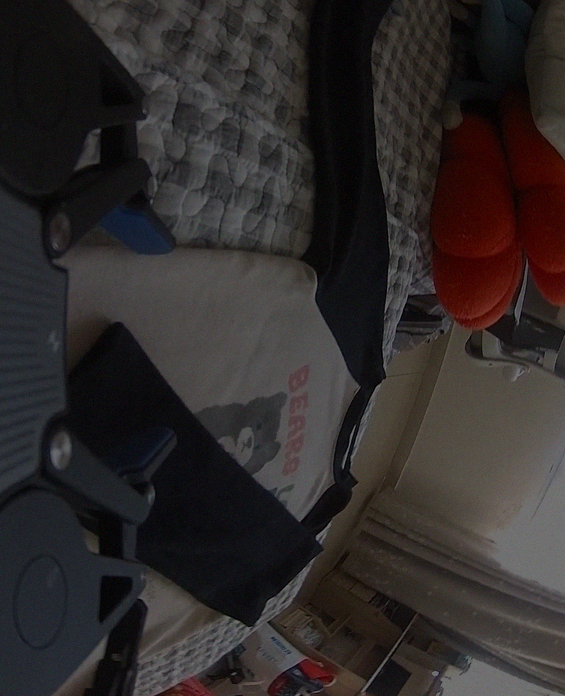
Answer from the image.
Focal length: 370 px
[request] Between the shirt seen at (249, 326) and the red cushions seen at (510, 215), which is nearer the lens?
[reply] The shirt.
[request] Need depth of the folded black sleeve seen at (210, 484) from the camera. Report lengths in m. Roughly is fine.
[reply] ~0.24 meters.
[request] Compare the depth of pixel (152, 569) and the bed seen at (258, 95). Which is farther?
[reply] Pixel (152, 569).
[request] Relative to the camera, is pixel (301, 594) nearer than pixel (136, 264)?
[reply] Nope.
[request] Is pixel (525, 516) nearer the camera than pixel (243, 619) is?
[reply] Nope.
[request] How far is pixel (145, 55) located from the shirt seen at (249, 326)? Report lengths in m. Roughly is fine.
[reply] ~0.17 meters.
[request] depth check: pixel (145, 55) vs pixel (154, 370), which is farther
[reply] Pixel (154, 370).
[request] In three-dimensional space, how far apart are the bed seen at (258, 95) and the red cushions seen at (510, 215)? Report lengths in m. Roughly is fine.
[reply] ~0.41 meters.
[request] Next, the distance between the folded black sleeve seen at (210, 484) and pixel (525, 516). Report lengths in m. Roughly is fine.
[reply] ~2.40 meters.
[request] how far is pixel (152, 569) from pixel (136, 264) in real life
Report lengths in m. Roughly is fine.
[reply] ~0.22 meters.
